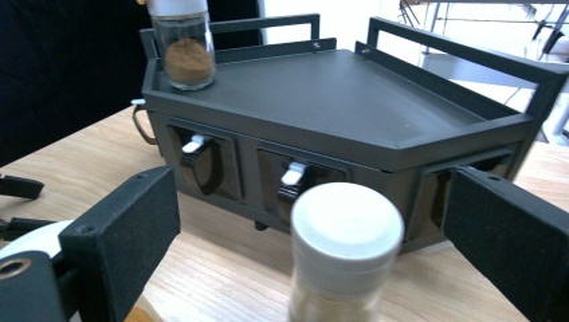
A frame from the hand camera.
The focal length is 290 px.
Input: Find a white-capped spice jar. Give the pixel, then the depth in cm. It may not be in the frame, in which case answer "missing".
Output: 345,252, 11cm
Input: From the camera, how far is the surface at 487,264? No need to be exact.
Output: Depth: 8cm.
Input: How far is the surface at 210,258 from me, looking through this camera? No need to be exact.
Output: I'd say 24cm.
